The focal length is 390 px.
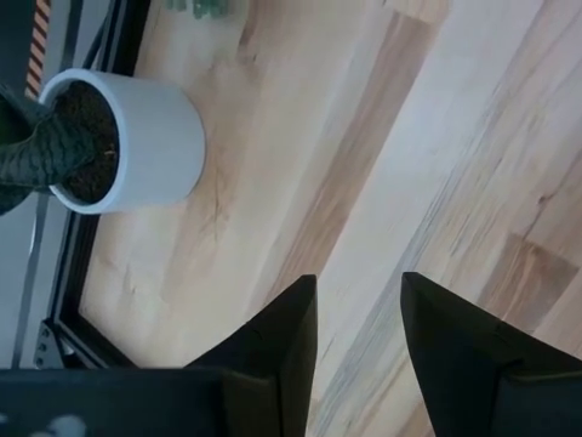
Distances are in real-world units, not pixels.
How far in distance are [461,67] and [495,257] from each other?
0.369ft

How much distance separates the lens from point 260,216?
0.302m

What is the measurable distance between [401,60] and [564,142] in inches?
4.04

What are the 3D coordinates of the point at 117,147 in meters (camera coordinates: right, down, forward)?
(-0.116, -0.048, 0.273)

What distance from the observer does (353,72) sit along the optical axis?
25.0 cm

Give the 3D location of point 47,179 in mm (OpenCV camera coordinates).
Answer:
(-147, -24, 248)

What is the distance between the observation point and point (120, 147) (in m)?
0.262

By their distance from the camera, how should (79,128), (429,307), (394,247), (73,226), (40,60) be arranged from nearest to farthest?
(429,307), (394,247), (79,128), (73,226), (40,60)

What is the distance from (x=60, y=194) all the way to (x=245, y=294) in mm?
155

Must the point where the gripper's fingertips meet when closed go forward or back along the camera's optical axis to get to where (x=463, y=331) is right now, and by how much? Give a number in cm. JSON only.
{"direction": "back", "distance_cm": 4.1}

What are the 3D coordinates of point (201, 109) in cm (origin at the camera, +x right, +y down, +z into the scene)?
(-6.9, -8.5, 31.5)

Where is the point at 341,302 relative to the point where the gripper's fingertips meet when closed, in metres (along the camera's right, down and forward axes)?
(0.018, 0.040, 0.170)

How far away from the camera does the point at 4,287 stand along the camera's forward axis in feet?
7.727

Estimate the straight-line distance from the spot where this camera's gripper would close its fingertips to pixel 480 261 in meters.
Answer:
0.152

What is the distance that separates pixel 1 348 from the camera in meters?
2.489

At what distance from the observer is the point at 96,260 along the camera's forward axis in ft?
1.343

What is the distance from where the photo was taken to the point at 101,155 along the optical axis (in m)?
0.283

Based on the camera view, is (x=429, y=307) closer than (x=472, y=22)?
Yes

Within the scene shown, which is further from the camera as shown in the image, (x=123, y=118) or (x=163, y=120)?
(x=163, y=120)

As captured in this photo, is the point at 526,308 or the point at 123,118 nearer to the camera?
the point at 526,308

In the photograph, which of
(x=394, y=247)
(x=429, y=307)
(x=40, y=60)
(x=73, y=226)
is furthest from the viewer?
(x=40, y=60)

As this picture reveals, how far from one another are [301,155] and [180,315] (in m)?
0.189

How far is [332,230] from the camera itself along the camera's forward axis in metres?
0.274

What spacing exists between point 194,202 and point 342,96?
152mm

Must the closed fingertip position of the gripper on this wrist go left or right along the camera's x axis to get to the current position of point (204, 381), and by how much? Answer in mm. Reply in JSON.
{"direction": "left", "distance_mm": 26}

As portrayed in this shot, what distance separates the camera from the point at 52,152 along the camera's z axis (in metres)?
0.246

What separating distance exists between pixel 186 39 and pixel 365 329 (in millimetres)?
258
